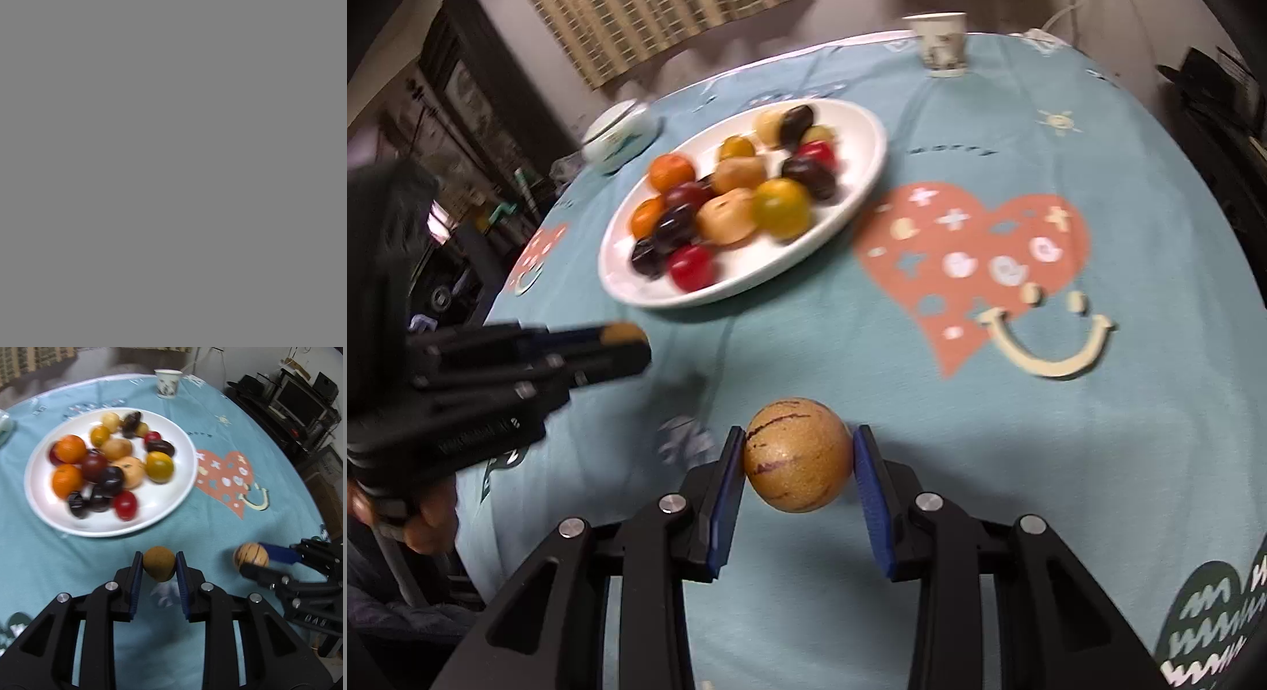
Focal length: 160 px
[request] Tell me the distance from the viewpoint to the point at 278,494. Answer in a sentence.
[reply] Looking through the camera, the point at 278,494 is about 27.4 cm away.
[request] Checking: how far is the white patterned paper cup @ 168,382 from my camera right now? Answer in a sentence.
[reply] In this image, the depth of the white patterned paper cup @ 168,382 is roughly 31.1 cm.
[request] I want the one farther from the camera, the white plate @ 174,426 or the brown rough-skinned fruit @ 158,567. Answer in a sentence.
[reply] Of the white plate @ 174,426 and the brown rough-skinned fruit @ 158,567, the more remote from the camera is the white plate.
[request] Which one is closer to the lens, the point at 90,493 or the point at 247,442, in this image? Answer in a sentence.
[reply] In the depth comparison of the point at 90,493 and the point at 247,442, the closer one is the point at 90,493.
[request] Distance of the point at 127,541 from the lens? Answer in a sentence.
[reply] The point at 127,541 sits 18.3 cm from the camera.
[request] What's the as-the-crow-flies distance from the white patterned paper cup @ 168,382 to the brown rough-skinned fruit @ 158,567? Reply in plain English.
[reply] Straight-line distance, the white patterned paper cup @ 168,382 to the brown rough-skinned fruit @ 158,567: 43.3 cm.
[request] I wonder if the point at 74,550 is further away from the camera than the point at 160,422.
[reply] No
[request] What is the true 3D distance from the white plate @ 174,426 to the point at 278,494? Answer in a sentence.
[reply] Going straight from the white plate @ 174,426 to the point at 278,494 covers 24.0 cm.
